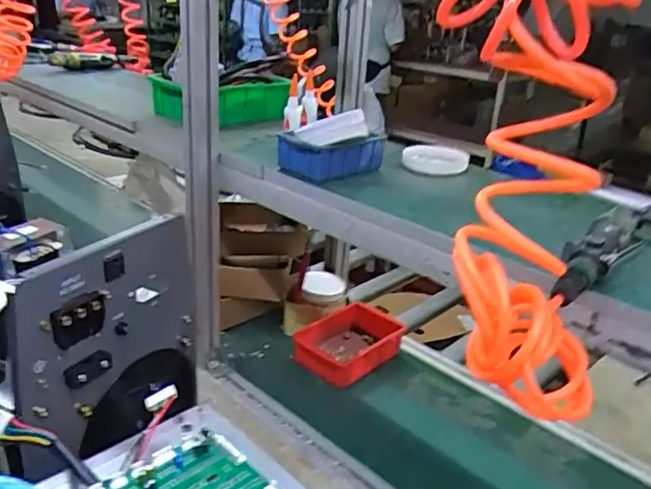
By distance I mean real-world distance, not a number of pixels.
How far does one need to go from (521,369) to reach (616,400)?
2.415ft

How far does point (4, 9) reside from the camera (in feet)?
3.67

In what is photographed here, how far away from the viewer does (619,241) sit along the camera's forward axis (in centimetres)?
61.8

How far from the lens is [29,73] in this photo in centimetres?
140.6

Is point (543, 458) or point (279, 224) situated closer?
point (543, 458)

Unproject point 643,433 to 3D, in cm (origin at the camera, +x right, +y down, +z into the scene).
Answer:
(51.5, 30.5, 96.1)

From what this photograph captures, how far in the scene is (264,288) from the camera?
112.7cm

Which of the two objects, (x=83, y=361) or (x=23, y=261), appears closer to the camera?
(x=83, y=361)

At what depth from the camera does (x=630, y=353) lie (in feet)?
1.85

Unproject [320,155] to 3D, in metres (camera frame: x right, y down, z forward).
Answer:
(-0.007, -0.119, 0.798)

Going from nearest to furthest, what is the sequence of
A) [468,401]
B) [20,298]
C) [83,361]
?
[20,298], [83,361], [468,401]

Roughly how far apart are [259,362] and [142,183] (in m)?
0.52

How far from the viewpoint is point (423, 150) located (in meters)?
0.94

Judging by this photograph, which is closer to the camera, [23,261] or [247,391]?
[23,261]

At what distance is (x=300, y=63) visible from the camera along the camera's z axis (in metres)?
1.28

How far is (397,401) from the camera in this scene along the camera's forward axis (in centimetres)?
101.2

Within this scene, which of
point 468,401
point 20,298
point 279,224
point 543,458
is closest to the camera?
point 20,298

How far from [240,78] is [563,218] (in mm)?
600

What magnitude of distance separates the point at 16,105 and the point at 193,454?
1.87 m

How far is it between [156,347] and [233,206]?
0.54 meters

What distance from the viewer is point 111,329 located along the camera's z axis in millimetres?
659

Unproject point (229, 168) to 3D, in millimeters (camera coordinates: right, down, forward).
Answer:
(-150, -118, 929)

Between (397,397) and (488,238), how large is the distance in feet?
1.90
